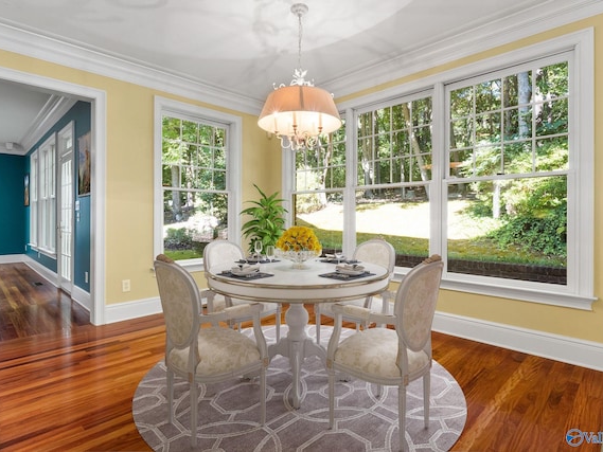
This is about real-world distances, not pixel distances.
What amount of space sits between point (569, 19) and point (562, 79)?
44 cm

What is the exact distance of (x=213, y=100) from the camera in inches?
182

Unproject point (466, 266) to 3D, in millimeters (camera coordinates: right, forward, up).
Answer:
(1627, 3501, -397)

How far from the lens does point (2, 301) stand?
459 centimetres

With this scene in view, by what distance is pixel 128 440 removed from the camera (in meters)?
1.76

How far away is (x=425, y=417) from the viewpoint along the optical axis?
75.0 inches

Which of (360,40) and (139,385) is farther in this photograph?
(360,40)

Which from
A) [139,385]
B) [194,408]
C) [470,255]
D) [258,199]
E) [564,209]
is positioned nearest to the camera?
[194,408]

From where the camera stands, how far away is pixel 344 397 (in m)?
2.24

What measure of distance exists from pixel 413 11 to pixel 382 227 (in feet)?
7.16

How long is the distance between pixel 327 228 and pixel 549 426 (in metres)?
3.15

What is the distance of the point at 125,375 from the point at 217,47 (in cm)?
306

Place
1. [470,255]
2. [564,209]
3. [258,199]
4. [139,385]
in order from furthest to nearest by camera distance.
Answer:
[258,199], [470,255], [564,209], [139,385]

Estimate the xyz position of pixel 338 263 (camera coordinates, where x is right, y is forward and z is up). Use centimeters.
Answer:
(28, 268, -28)

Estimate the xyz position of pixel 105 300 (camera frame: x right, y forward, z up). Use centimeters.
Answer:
(-210, 368, -79)

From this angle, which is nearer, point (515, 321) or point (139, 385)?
point (139, 385)

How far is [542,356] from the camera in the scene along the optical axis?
2.92m

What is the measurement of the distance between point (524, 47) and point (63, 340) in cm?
488

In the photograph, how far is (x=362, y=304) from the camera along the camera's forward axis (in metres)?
2.86

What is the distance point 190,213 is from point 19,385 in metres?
2.65

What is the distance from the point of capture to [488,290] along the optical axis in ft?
10.6

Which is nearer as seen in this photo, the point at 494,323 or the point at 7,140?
the point at 494,323

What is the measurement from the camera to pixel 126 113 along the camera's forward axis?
385 centimetres
